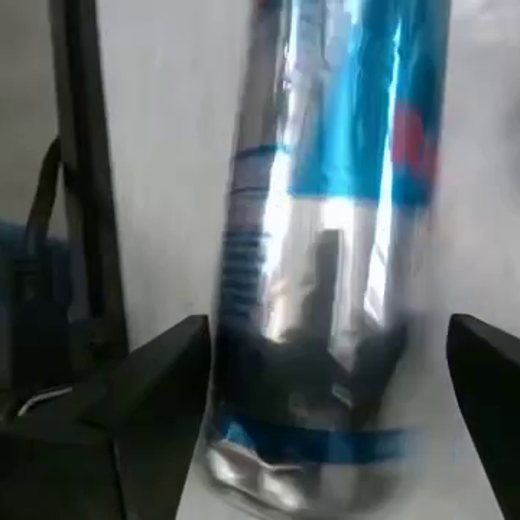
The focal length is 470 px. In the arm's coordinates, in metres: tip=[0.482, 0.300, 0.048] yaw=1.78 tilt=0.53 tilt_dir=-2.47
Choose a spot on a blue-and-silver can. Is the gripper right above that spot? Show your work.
Blue-and-silver can: pixel (328, 217)
Going straight down, the gripper lands at: (336, 338)
Offset right in the image ≈ 0.002 m
Offset up in the image ≈ 0.023 m
Image right, in the arm's axes = (cos(yaw), sin(yaw)) = (cos(1.78), sin(1.78)) = (-0.208, 0.978)
Image up, in the arm's axes = (-sin(yaw), cos(yaw)) = (-0.978, -0.208)
Move = offset right * image right + offset up * image up = 0.002 * (-0.208, 0.978) + 0.023 * (-0.978, -0.208) = (-0.023, -0.003) m
Goal = tip + move = (0.482, 0.300) + (-0.023, -0.003) = (0.459, 0.297) m
Distance to move = sqrt((-0.023)^2 + (-0.003)^2) = 0.023 m
Lined up (within 0.02 m)? 0.023 >= 0.02, so no
